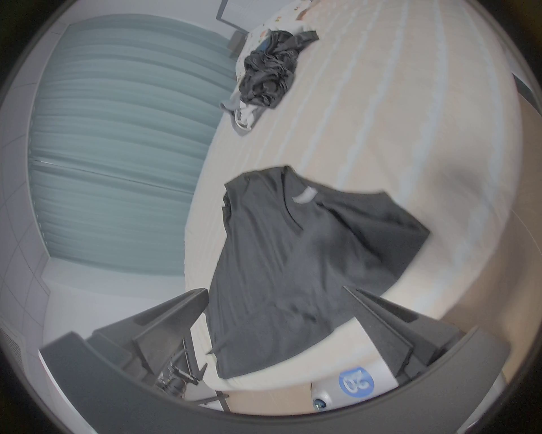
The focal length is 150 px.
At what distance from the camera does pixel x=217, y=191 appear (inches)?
approx. 23.4 inches

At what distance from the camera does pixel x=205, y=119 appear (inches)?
approx. 48.7 inches

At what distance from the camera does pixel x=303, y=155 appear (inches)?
approx. 9.1 inches

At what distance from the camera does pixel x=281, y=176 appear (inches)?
approx. 10.0 inches

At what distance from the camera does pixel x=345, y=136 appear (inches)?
approx. 6.7 inches

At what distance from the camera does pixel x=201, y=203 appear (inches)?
approx. 33.8 inches

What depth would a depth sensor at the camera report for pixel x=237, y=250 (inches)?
approx. 13.6 inches

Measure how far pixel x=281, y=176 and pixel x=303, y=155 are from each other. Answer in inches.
approx. 2.1 inches

